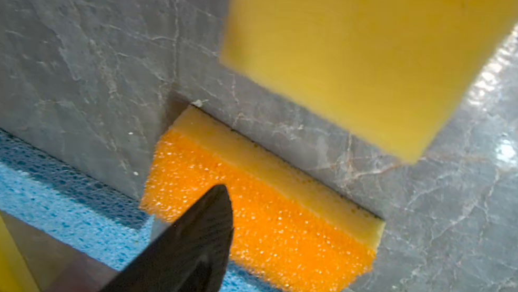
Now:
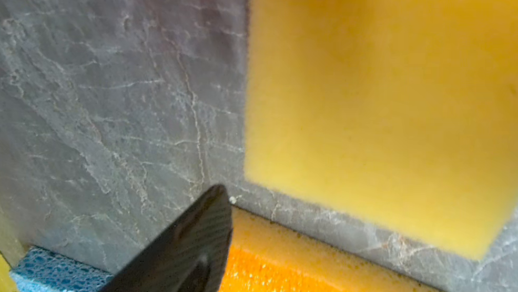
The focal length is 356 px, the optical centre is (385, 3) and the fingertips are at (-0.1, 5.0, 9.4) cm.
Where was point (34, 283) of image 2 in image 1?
out of view
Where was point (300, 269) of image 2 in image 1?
[252, 173]
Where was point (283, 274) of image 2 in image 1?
[236, 174]
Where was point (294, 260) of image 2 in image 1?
[248, 165]
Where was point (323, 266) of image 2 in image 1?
[274, 175]
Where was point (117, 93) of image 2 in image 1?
out of view
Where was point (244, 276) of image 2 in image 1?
[200, 170]
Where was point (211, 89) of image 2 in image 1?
out of view
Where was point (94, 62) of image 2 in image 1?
out of view
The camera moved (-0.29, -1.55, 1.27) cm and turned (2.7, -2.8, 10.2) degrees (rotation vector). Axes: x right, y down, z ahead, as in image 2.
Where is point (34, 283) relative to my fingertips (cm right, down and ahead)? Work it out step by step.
Same point in image 1: out of view, so can't triangulate
Estimated depth ≈ 21.6 cm
Right of the camera ≈ -21.4 cm
Down from the camera ≈ 16.0 cm
Offset = (right, down, depth) - fingertips = (-21.4, 16.0, 21.6) - (-0.1, 5.0, 9.4) = (-21.3, 11.0, 12.2) cm
If I closed now, would that point be between the fingertips? no
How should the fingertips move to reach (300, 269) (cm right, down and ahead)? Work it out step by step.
Same point in image 1: (252, 173)
Lens distortion: small, but non-square pixels can throw off triangulation
Estimated depth ≈ 15.3 cm
Right of the camera ≈ -3.7 cm
Down from the camera ≈ 10.7 cm
Offset = (right, down, depth) - fingertips = (-3.7, 10.7, 15.3) - (-0.1, 5.0, 9.4) = (-3.6, 5.7, 5.9) cm
If I closed now, would that point be between the fingertips? no
